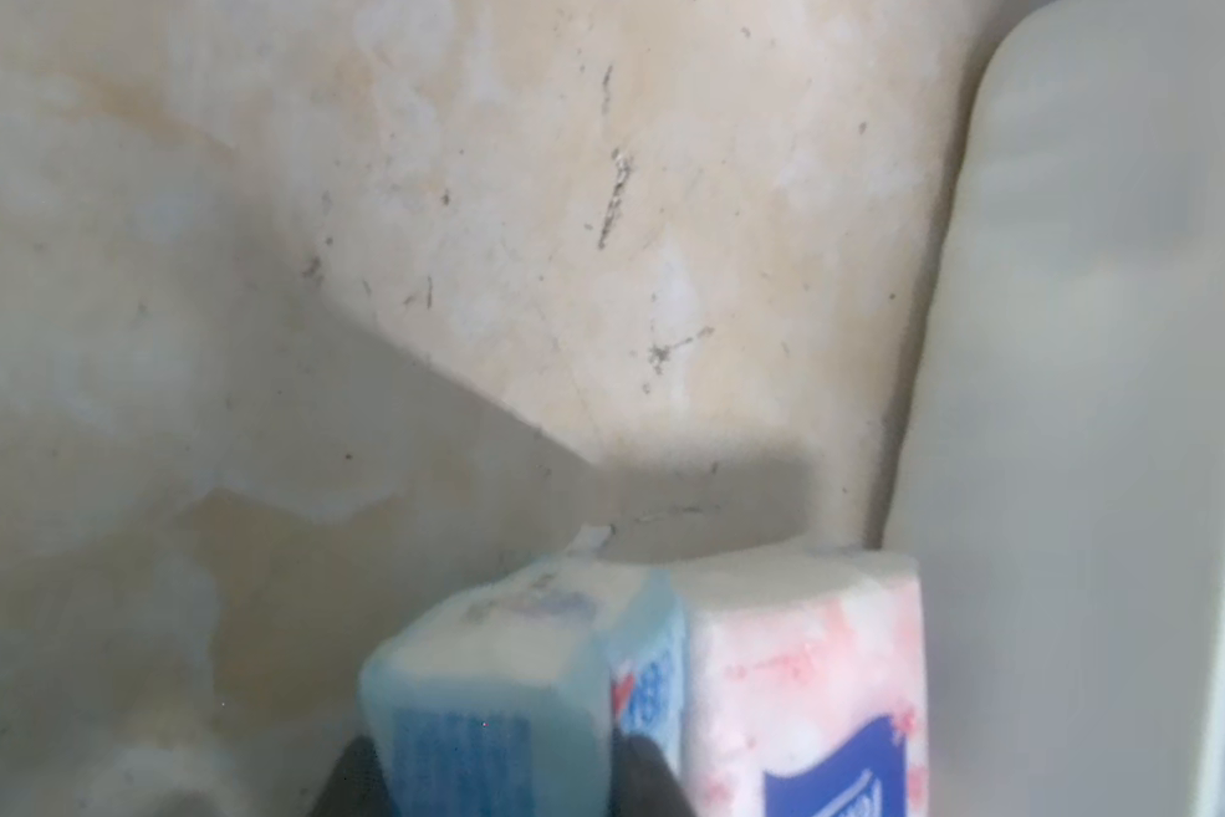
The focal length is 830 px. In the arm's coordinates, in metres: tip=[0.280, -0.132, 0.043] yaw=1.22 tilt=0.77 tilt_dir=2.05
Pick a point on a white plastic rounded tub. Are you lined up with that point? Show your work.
White plastic rounded tub: pixel (1218, 598)
Where the gripper would land, going straight down: (517, 778)
Gap right in the picture ≈ 0.092 m
Gap up in the picture ≈ 0.013 m
Picture right, in the arm's axes = (cos(yaw), sin(yaw)) = (cos(1.22), sin(1.22)) = (0.344, 0.939)
Picture up, in the arm's axes = (-sin(yaw), cos(yaw)) = (-0.939, 0.344)
Move = gap right · picture right + gap up · picture up = 0.092 · (0.344, 0.939) + 0.013 · (-0.939, 0.344) = (0.019, 0.091) m
Target = tip + move = (0.280, -0.132) + (0.019, 0.091) = (0.299, -0.041) m
Distance to move = √(0.019² + 0.091²) = 0.093 m
Lined up (within 0.02 m)? 0.093 ≥ 0.02, so no
